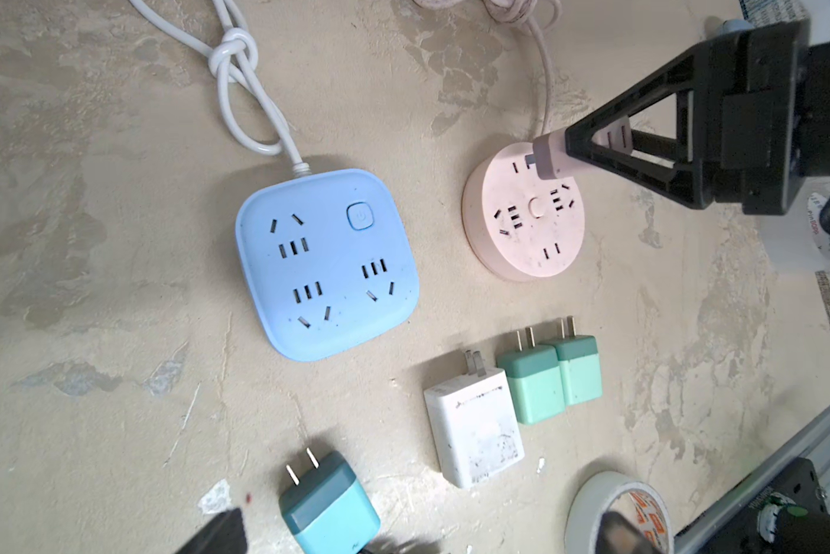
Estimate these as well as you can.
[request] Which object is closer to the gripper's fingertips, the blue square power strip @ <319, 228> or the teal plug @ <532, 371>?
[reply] the blue square power strip
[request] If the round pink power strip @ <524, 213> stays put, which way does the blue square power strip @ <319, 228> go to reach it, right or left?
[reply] right
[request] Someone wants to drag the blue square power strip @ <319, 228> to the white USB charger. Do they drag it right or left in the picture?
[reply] right
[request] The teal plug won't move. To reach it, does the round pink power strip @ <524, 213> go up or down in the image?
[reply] down
